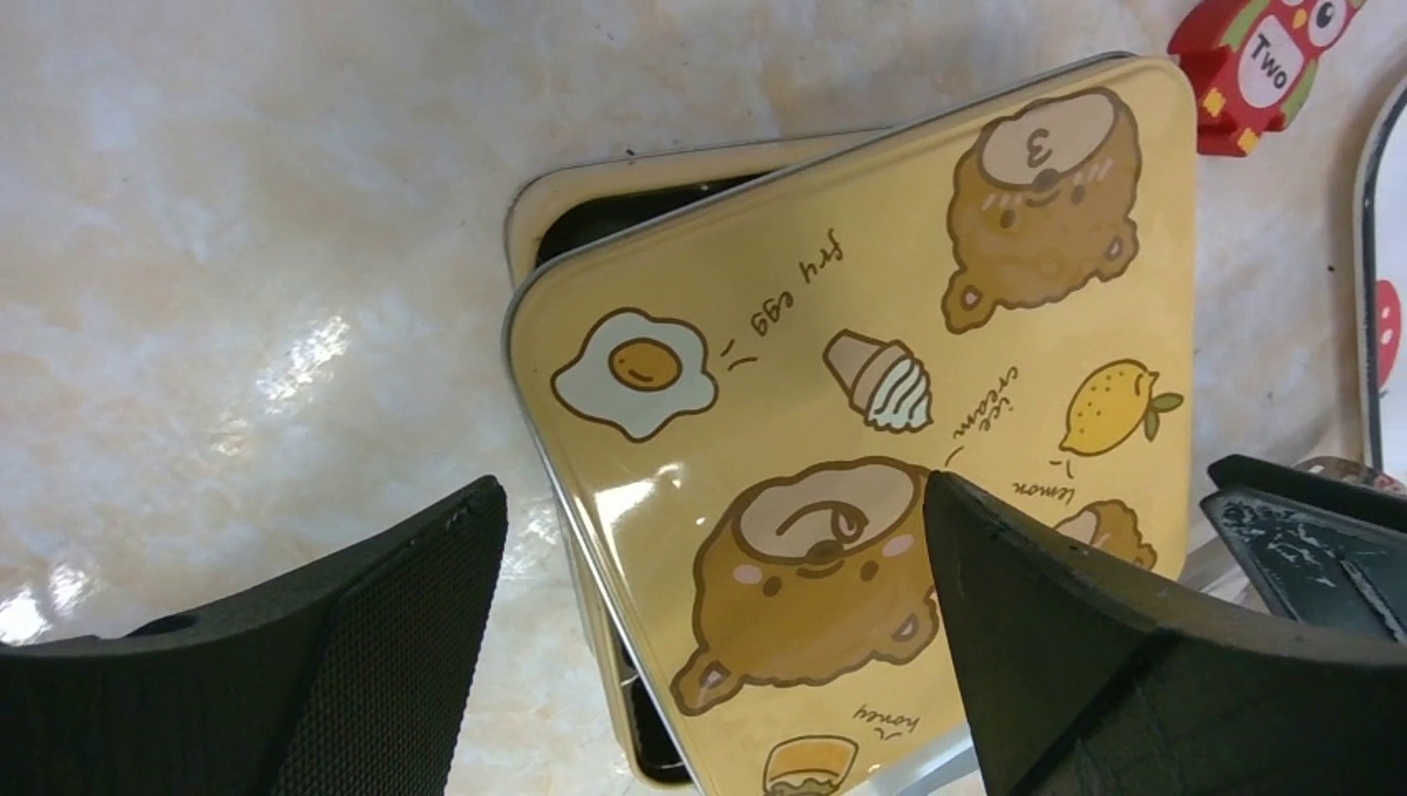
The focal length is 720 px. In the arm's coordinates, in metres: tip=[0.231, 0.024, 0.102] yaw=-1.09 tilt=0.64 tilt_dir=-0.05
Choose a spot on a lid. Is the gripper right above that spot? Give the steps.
Lid: pixel (901, 315)
Spot straight below the gripper: (686, 457)
Offset right in the picture ≈ 0.055 m
Offset up in the picture ≈ 0.030 m
Picture right, in the arm's axes = (cos(yaw), sin(yaw)) = (cos(-1.09), sin(-1.09)) = (0.462, -0.887)
Picture up, in the arm's axes = (-sin(yaw), cos(yaw)) = (0.887, 0.462)
Move = offset right · picture right + offset up · picture up = 0.055 · (0.462, -0.887) + 0.030 · (0.887, 0.462) = (0.052, -0.035) m
Goal = tip + move = (0.231, 0.024) + (0.052, -0.035) = (0.283, -0.011) m
Distance to move = √(0.052² + (-0.035)²) = 0.063 m
Lined up (within 0.02 m)? 0.063 ≥ 0.02, so no
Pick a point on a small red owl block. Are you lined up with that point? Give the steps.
Small red owl block: pixel (1248, 45)
Spot straight below the gripper: (686, 457)
Offset right in the picture ≈ 0.220 m
Offset up in the picture ≈ 0.104 m
Picture right, in the arm's axes = (cos(yaw), sin(yaw)) = (cos(-1.09), sin(-1.09)) = (0.462, -0.887)
Picture up, in the arm's axes = (-sin(yaw), cos(yaw)) = (0.887, 0.462)
Move = offset right · picture right + offset up · picture up = 0.220 · (0.462, -0.887) + 0.104 · (0.887, 0.462) = (0.194, -0.147) m
Goal = tip + move = (0.231, 0.024) + (0.194, -0.147) = (0.425, -0.123) m
Distance to move = √(0.194² + (-0.147)²) = 0.243 m
Lined up (within 0.02 m)? 0.243 ≥ 0.02, so no
